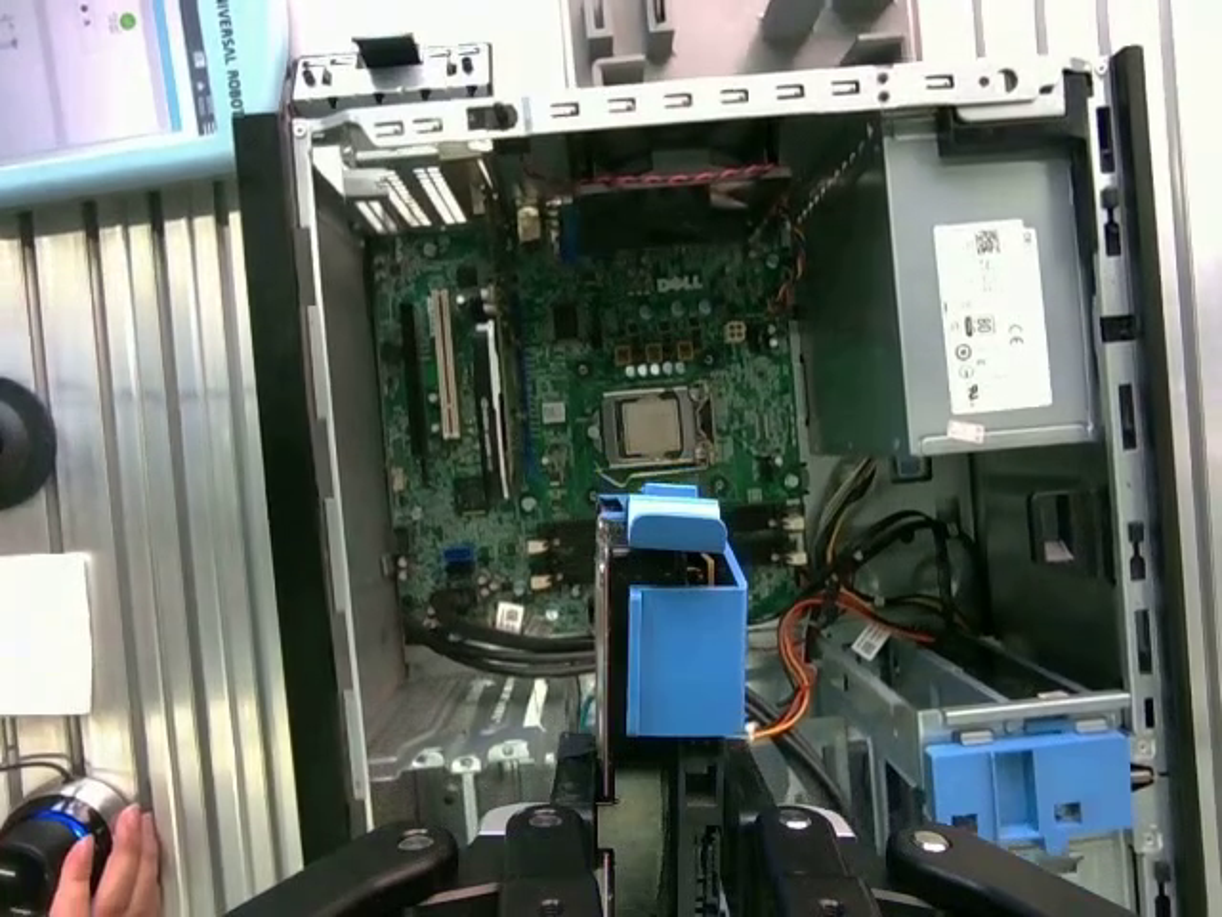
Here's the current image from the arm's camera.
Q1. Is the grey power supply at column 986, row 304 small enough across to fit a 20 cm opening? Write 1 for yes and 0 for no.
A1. 1

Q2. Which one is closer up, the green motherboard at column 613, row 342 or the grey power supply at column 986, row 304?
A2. The grey power supply.

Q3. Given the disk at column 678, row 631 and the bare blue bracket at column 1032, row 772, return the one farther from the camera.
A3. The bare blue bracket.

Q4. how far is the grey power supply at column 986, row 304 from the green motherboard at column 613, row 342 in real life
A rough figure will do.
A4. 21 cm.

